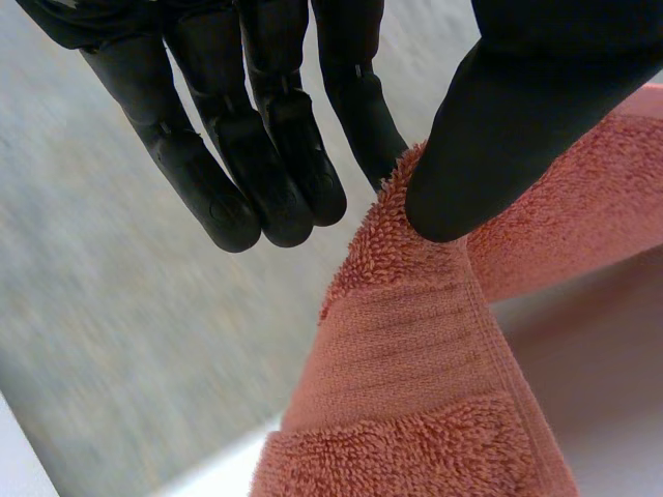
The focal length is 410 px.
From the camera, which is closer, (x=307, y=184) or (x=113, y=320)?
(x=307, y=184)

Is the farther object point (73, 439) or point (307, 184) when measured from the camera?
point (73, 439)

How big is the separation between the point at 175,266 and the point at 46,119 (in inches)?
9.28

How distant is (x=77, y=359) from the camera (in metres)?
0.490

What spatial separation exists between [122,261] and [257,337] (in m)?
0.194

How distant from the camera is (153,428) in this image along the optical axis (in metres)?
0.503

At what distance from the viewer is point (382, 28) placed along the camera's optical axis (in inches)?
23.75

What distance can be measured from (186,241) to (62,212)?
5.88 inches

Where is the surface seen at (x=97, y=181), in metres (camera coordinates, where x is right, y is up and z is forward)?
(-0.292, 0.088, 0.502)

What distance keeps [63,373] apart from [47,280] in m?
0.115

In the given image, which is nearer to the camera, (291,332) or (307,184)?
(307,184)

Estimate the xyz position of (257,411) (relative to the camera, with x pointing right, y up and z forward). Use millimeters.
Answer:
(-99, -210, 532)

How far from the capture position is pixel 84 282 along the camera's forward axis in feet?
1.626

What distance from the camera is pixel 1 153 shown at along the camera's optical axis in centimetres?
48.0

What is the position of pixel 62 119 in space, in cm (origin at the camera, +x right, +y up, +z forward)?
(-33.2, 16.3, 49.6)

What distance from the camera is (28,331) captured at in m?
0.481

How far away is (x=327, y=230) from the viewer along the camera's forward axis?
1.870 ft

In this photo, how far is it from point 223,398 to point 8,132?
1.366ft

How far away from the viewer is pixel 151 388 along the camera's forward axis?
0.506m

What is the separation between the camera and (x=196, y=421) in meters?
0.514

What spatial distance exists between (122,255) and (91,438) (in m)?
0.225
